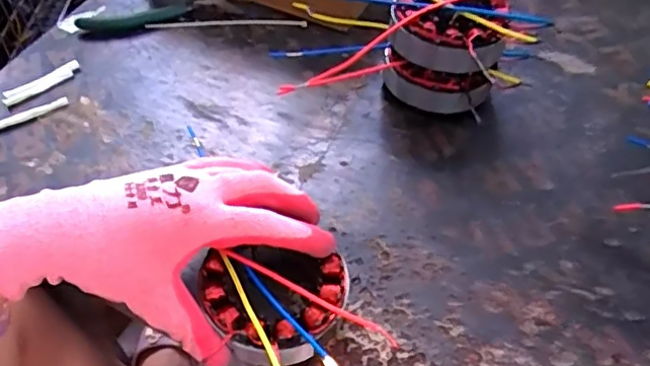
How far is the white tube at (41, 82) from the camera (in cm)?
48.9
